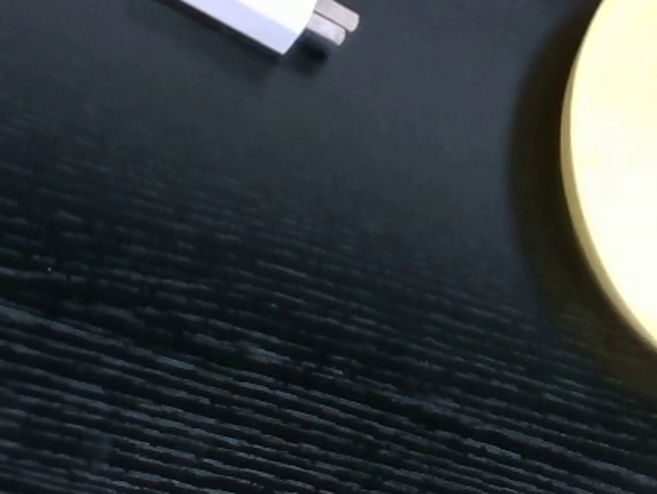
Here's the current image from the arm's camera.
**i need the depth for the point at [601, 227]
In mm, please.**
375 millimetres.

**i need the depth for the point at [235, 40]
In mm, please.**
336 millimetres.

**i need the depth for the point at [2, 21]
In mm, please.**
311 millimetres.

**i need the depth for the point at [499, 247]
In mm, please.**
356 millimetres.

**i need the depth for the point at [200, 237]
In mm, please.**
317 millimetres.

